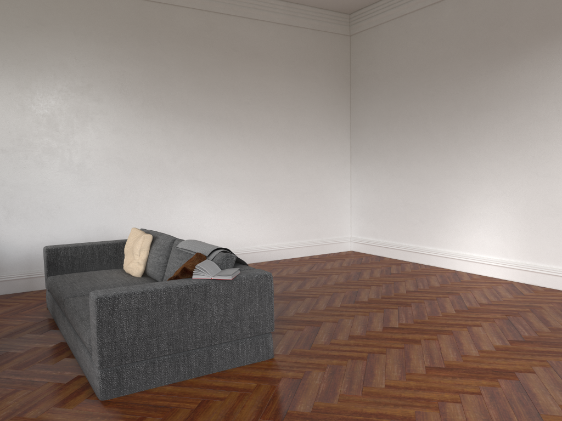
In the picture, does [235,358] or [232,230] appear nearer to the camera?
[235,358]

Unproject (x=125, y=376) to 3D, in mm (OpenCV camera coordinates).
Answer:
(-962, 964, 3018)

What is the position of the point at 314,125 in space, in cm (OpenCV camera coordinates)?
(55, -157, 794)

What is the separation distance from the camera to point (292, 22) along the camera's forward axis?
755 centimetres

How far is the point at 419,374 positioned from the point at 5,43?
5.60 metres

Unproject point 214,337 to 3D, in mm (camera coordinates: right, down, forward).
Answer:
(-455, 799, 3322)

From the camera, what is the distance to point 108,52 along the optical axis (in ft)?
20.3

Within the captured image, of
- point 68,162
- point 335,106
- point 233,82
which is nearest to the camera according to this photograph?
point 68,162

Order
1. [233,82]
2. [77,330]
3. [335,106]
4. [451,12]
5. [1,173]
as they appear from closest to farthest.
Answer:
[77,330], [1,173], [451,12], [233,82], [335,106]

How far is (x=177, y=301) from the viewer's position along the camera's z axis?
316 cm

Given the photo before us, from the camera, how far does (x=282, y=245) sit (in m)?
7.76

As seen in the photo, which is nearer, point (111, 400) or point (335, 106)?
point (111, 400)

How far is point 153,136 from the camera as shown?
258 inches

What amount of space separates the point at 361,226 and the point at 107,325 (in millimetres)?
5874

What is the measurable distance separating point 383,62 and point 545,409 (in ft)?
19.6

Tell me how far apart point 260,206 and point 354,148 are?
6.63ft

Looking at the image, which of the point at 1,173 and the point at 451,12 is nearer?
the point at 1,173

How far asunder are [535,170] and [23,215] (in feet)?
19.8

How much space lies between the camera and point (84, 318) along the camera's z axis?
11.3 ft

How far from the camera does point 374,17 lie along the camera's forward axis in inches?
299

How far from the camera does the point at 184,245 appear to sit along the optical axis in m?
4.14

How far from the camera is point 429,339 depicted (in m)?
3.93

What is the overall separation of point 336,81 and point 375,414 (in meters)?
6.38
